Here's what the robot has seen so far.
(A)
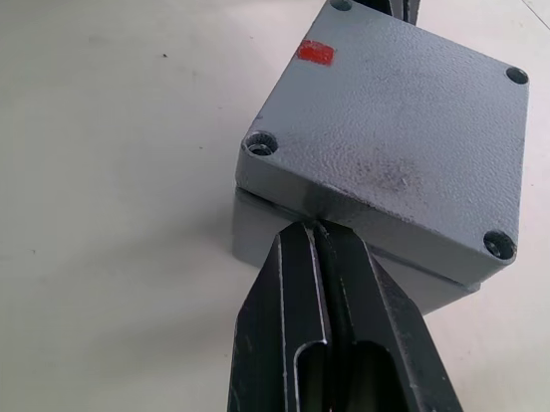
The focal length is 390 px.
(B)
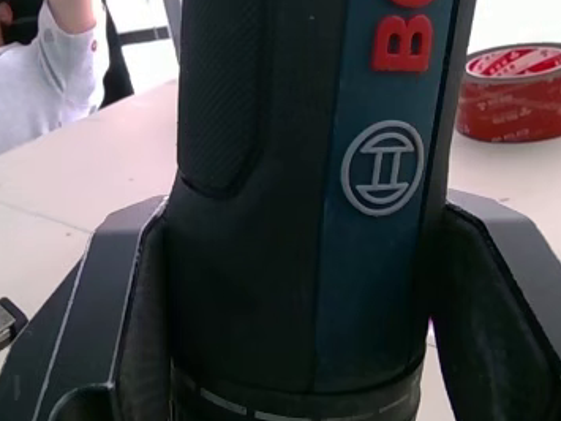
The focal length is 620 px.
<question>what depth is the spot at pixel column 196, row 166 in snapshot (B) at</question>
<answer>0.075 metres</answer>
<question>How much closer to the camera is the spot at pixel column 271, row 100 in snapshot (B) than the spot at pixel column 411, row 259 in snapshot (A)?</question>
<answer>0.029 metres</answer>
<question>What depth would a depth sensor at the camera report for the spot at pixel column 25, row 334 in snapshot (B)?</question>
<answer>0.064 metres</answer>
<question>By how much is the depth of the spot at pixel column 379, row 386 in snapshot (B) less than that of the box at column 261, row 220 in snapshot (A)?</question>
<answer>0.025 metres</answer>
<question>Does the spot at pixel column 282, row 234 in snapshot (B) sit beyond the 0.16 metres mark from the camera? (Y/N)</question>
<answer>N</answer>
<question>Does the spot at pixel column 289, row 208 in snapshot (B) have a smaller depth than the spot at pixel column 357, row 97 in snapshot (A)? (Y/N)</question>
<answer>Y</answer>
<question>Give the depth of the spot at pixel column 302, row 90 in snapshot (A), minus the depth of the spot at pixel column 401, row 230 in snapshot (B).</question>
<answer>0.026 metres</answer>
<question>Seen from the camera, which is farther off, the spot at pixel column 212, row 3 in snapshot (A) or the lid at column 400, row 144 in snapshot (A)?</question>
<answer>The spot at pixel column 212, row 3 in snapshot (A)</answer>
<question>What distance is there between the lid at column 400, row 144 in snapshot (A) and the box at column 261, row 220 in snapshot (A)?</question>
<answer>0.041 metres</answer>
